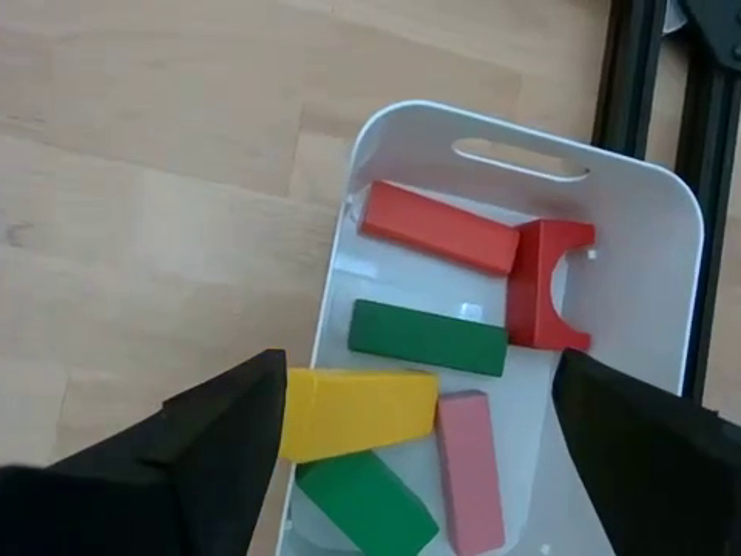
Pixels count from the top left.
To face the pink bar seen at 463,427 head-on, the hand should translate 1.1 inches to the right and 3.6 inches down.
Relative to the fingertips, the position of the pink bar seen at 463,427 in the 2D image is lower.
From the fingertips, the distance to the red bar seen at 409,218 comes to 5.3 inches.
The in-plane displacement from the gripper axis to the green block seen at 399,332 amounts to 0.1 inches to the left and 1.9 inches down.
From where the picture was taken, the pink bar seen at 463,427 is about 9.3 inches away.
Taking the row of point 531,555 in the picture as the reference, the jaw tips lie above it.
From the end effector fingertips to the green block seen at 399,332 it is 4.9 inches.
